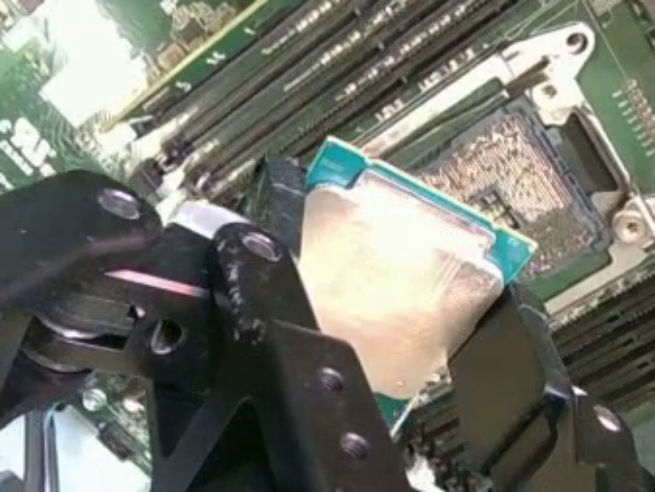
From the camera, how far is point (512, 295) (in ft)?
0.479

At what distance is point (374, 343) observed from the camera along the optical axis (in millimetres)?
152

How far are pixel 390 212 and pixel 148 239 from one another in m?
0.051

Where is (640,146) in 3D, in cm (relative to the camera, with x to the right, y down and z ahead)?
(8.5, -2.7, 20.9)

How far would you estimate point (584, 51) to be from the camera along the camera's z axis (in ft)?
0.651

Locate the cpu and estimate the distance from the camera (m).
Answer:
(396, 277), 0.145 m

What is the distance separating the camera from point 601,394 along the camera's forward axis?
0.240 meters

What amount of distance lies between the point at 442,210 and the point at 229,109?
0.086 meters

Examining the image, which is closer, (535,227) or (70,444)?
(535,227)

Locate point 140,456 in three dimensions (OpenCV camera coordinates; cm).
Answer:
(-6.4, 7.2, 26.0)

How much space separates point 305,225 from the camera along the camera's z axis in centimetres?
14.0

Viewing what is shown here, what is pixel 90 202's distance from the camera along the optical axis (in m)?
0.102

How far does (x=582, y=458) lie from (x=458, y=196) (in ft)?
0.383

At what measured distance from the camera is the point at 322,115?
0.208 meters

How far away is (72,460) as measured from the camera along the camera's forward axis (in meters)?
0.282

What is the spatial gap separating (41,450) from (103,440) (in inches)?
1.50

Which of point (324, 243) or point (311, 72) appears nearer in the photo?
point (324, 243)

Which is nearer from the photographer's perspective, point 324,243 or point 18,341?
point 18,341
